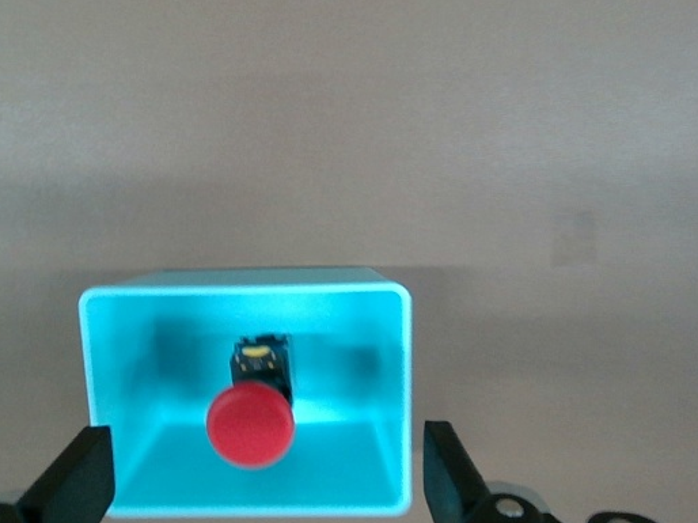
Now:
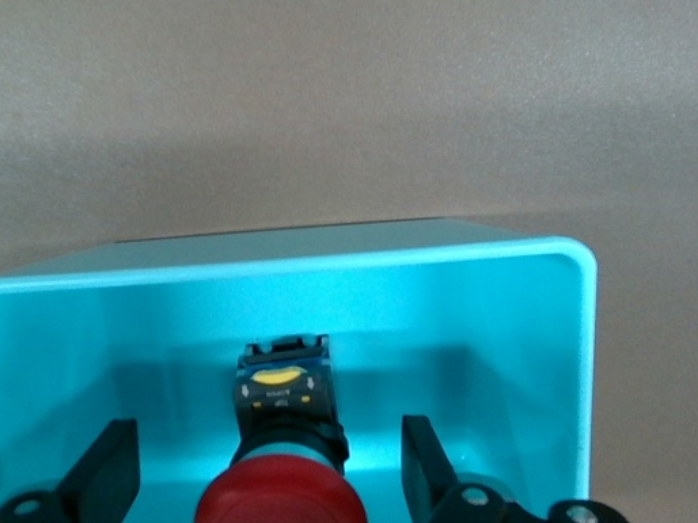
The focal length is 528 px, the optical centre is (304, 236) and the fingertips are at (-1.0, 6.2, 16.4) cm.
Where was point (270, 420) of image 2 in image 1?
[250, 375]
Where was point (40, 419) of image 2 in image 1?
[123, 367]
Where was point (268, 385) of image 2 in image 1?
[250, 356]
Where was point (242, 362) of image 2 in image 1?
[236, 346]
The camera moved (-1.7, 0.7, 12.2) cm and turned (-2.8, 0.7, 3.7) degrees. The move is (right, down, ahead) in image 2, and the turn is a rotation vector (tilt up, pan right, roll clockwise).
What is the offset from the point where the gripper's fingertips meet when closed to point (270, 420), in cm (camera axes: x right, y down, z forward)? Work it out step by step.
Same point in image 1: (250, 375)
Lens distortion: small
Corrected for the turn = (250, 375) rotated by (2.8, -0.7, -3.7) degrees = (252, 351)
Shift in y = 351 - 420 = -69 px
Pixels from centre = 351 - 236 = 115 px
Depth = (focal length × move down - pixels from centre × move ahead) / shift = (528 × 0.7 - 115 × 12.2) / (-69) = (369.6 - 1403) / (-69) = -1033.4 / (-69) = 15.0 cm
Right of the camera = (x - centre x) × depth / focal length = (270 - 304) × 15.0 / 528 = -1.0 cm
Down from the camera = (y - centre y) × depth / focal length = (420 - 236) × 15.0 / 528 = 5.2 cm
Offset = (right, down, depth) - fingertips = (-1.0, 5.2, 15.0) - (-1.0, 6.2, 16.4) = (0.0, -1.0, -1.4) cm
Between the fingers? maybe
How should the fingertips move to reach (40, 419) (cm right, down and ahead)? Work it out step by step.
Same point in image 1: (123, 367)
Lens distortion: small
Corrected for the turn = (123, 367) rotated by (2.8, -0.7, -3.7) degrees = (126, 352)
Shift in x = 126 - 40 = 86 px
Pixels from centre = 126 - 304 = -178 px
Depth = (focal length × move right - pixels from centre × move ahead) / shift = (528 × (-1.7) - (-178) × 12.2) / 86 = (-897.6 - (-2171.6)) / 86 = 1274 / 86 = 14.8 cm
Right of the camera = (x - centre x) × depth / focal length = (40 - 304) × 14.8 / 528 = -7.4 cm
Down from the camera = (y - centre y) × depth / focal length = (419 - 236) × 14.8 / 528 = 5.1 cm
Offset = (right, down, depth) - fingertips = (-7.4, 5.1, 14.8) - (-1.0, 6.2, 16.4) = (-6.4, -1.1, -1.6) cm
Between the fingers? no
